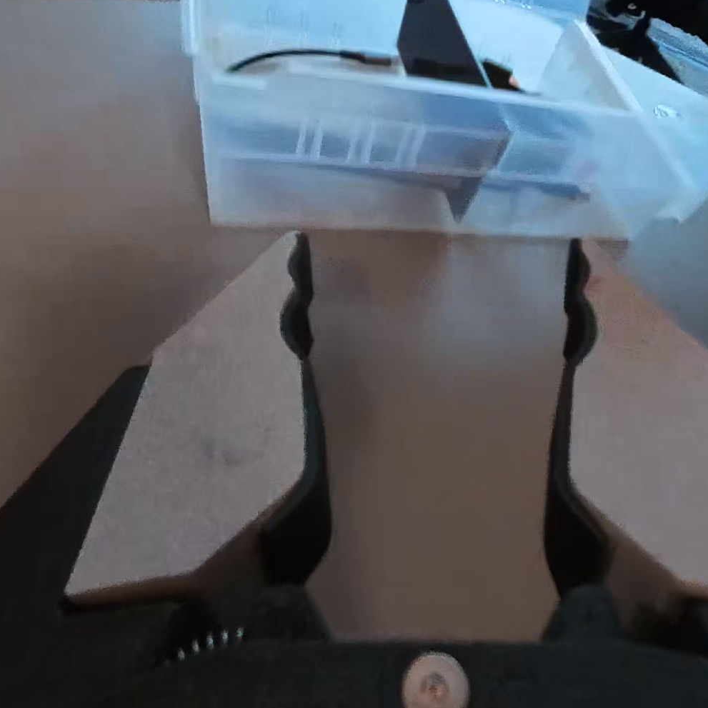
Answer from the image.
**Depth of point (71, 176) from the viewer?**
Looking through the camera, point (71, 176) is about 0.297 m away.

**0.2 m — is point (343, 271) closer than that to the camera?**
No

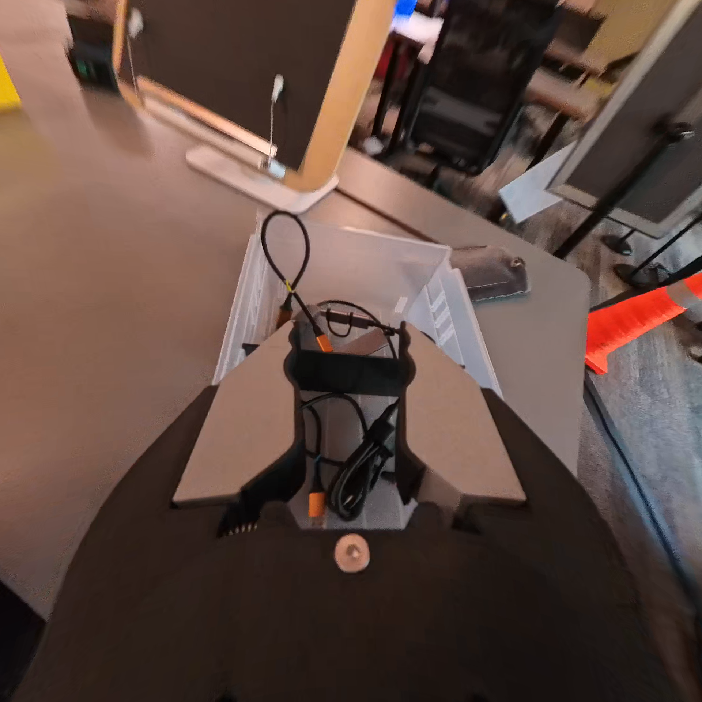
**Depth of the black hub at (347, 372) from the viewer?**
Looking through the camera, the black hub at (347, 372) is about 0.275 m away.

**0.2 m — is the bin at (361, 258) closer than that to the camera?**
No

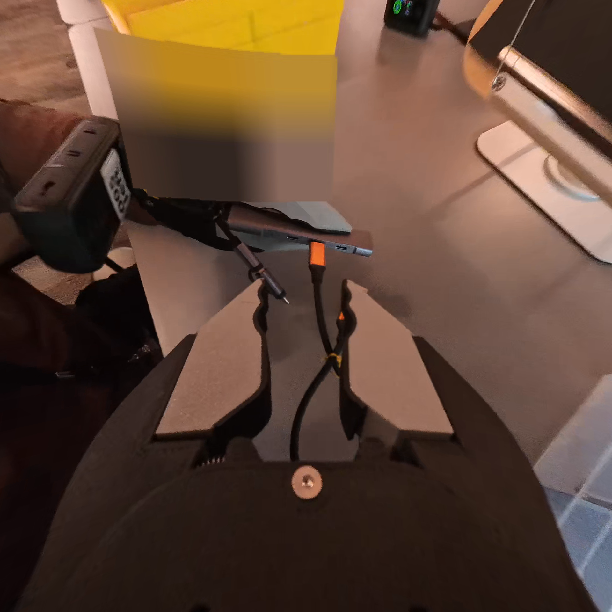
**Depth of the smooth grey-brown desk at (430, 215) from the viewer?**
Looking through the camera, the smooth grey-brown desk at (430, 215) is about 0.307 m away.

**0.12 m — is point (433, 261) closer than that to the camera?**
No

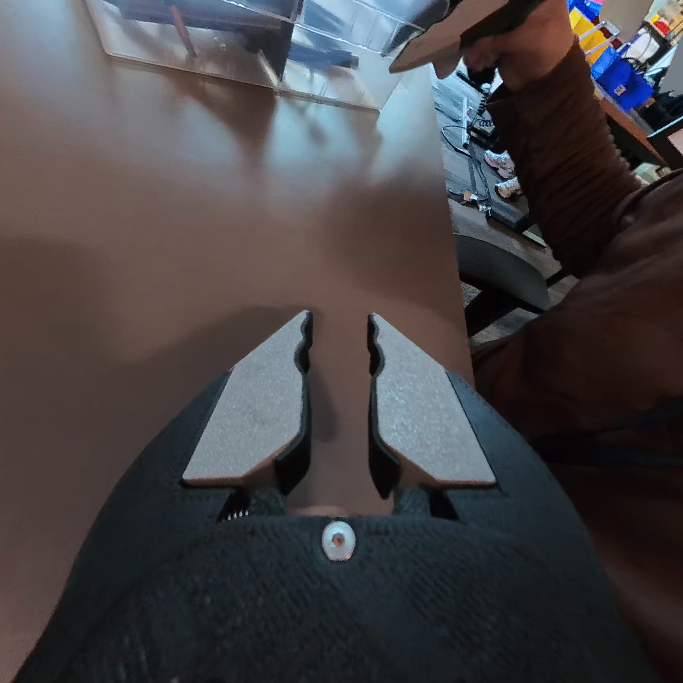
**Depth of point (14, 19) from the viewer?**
Looking through the camera, point (14, 19) is about 0.185 m away.

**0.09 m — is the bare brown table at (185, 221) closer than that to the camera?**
No

